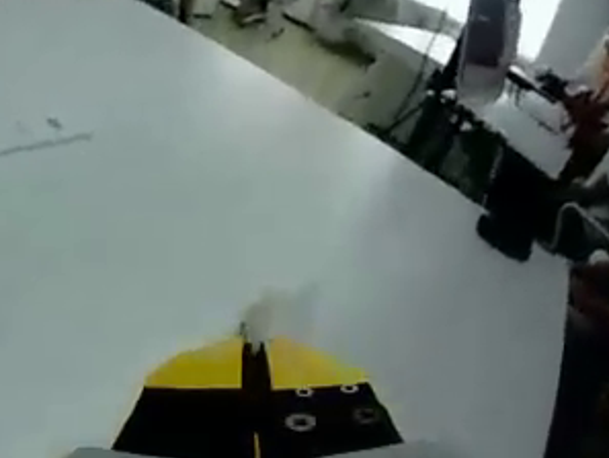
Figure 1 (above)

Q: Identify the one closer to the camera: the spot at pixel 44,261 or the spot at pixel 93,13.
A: Looks like the spot at pixel 44,261.
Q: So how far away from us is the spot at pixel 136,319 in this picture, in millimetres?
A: Looks like 297 millimetres.
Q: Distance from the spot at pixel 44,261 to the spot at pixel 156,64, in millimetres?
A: About 481 millimetres.
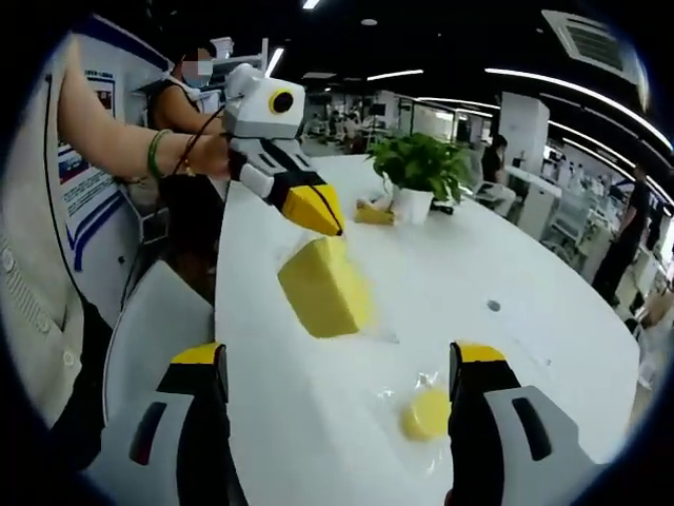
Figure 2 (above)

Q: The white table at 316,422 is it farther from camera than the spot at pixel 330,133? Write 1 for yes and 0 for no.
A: 0
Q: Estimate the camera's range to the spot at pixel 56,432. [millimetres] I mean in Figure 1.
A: It's roughly 207 millimetres from the lens.
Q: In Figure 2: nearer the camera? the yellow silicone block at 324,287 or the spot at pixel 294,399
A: The closer one is the yellow silicone block at 324,287.
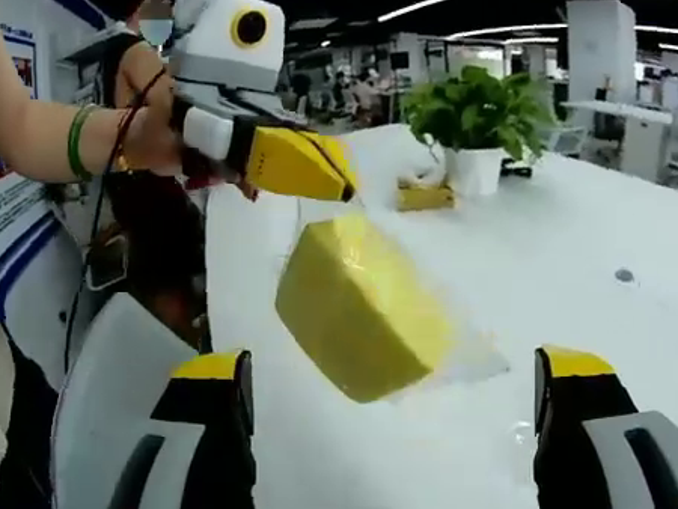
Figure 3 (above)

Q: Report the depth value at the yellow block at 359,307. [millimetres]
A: Looks like 140 millimetres.
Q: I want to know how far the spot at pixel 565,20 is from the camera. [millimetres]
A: Estimated at 3140 millimetres.
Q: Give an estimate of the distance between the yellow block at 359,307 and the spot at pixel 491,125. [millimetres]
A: About 639 millimetres, straight-line.
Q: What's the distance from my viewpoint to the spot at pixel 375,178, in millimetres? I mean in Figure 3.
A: Roughly 980 millimetres.
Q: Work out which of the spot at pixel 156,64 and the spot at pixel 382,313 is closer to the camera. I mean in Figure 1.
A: That's the spot at pixel 382,313.
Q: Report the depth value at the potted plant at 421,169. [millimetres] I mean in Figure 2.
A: Roughly 623 millimetres.
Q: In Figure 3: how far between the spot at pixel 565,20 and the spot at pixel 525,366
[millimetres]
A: The distance is about 5956 millimetres.
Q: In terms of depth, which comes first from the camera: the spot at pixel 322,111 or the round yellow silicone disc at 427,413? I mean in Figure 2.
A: I'd say the round yellow silicone disc at 427,413.
